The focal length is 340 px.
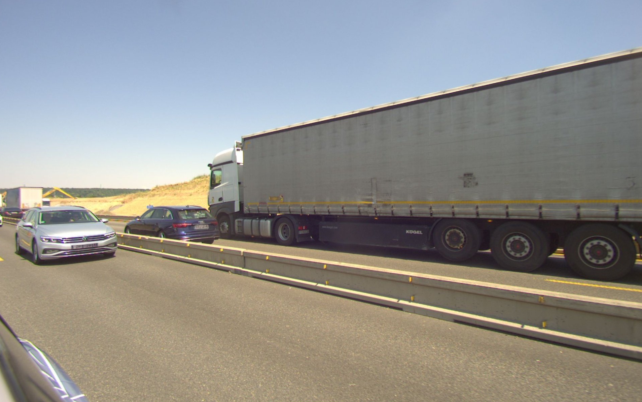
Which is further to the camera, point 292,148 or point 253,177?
point 253,177

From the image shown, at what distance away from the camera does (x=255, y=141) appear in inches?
487

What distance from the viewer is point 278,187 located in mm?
11596

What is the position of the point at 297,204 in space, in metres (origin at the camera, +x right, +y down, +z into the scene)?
(-0.76, 0.12, 11.04)

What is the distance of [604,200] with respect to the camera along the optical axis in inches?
238

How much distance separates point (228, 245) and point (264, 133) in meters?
4.11

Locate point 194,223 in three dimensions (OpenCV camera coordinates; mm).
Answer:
(-3744, 658, 9887)

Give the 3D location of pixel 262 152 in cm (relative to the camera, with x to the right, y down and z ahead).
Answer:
(-212, -171, 1210)

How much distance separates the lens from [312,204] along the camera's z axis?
34.4 feet

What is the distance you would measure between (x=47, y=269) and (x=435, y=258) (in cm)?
923

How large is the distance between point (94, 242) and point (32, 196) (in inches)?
1936

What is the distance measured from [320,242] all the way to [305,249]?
537 millimetres

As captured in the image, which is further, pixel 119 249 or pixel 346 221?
pixel 119 249

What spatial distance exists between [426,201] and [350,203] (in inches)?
88.7

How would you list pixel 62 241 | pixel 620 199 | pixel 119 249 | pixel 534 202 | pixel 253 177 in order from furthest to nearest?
pixel 253 177 → pixel 119 249 → pixel 62 241 → pixel 534 202 → pixel 620 199

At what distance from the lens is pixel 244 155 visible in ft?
42.3

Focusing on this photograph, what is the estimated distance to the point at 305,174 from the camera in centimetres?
1073

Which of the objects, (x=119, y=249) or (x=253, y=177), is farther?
(x=253, y=177)

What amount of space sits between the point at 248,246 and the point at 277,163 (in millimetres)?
2964

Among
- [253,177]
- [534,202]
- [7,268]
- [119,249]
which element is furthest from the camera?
[253,177]

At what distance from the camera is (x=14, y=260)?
29.9 feet

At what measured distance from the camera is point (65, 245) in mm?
9631

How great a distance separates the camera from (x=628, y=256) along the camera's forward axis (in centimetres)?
743
